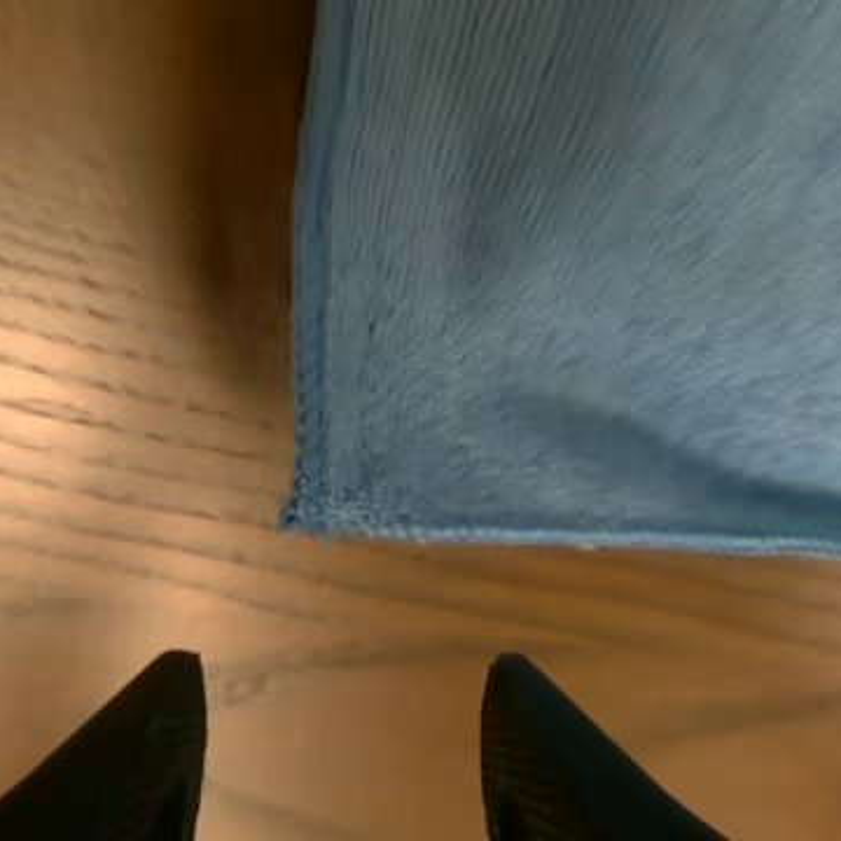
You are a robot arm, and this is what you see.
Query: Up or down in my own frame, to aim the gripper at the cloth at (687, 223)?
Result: up
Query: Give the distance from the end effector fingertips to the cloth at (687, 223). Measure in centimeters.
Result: 10.0
